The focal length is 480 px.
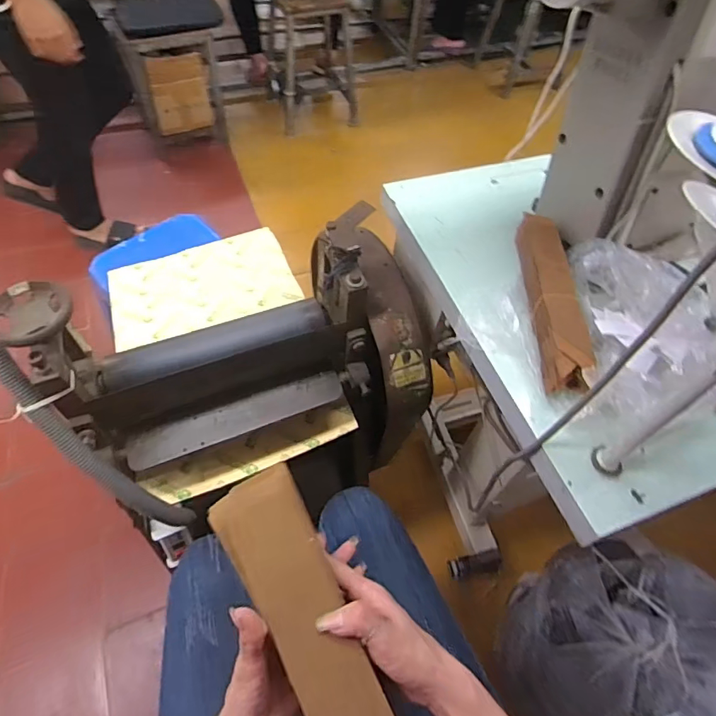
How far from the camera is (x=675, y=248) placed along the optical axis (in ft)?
1.950

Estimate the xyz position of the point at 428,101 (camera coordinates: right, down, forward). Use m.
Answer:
(0.324, -1.188, 2.048)

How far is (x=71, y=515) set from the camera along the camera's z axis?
3.836 ft

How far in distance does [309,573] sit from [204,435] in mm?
307

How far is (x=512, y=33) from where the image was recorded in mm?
2124

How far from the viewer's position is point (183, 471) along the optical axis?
730 millimetres

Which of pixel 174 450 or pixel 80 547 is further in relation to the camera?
pixel 80 547

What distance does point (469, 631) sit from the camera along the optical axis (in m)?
1.124

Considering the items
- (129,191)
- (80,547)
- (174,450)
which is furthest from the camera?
(129,191)

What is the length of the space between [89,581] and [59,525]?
0.503 ft

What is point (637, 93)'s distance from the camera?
0.471 m

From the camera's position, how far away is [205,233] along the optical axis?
1.032 metres

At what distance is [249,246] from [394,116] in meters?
1.444

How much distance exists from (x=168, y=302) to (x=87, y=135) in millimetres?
746

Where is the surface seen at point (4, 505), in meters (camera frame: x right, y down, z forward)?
(-0.824, 0.325, 1.180)

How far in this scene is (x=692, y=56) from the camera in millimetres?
437

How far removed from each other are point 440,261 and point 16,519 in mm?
1144

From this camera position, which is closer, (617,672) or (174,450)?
(174,450)

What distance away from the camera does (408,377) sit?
0.698 m

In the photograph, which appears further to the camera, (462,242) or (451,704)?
(462,242)

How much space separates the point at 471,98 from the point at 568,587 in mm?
1868

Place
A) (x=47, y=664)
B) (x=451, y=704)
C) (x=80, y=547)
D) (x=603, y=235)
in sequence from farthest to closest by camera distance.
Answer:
(x=80, y=547)
(x=47, y=664)
(x=603, y=235)
(x=451, y=704)

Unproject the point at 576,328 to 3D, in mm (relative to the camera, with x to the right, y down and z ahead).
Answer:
(240, -39, 532)
